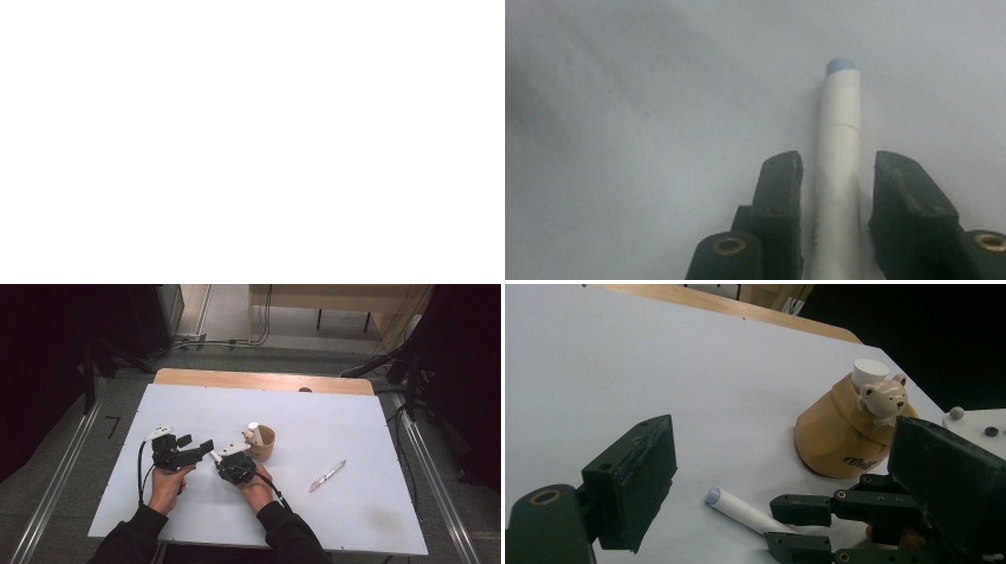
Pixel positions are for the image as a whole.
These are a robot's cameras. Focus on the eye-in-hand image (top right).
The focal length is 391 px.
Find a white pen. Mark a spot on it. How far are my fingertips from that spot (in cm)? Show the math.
Where the fingertips would meet: at (840, 218), depth ≈ 11.2 cm
White pen: at (841, 106), depth ≈ 11.4 cm
Forward = object depth - fingertip depth = 11.4 - 11.2 = 0.2 cm
Right of the fingertips ≈ 0.1 cm
Down from the fingertips ≈ -3.3 cm
Distance = √(forward² + right² + down²) = √(0.2² + 0.1² + (-3.3)²) = 3.3 cm
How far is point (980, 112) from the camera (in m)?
0.126
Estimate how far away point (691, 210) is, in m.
0.109
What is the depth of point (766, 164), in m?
0.091
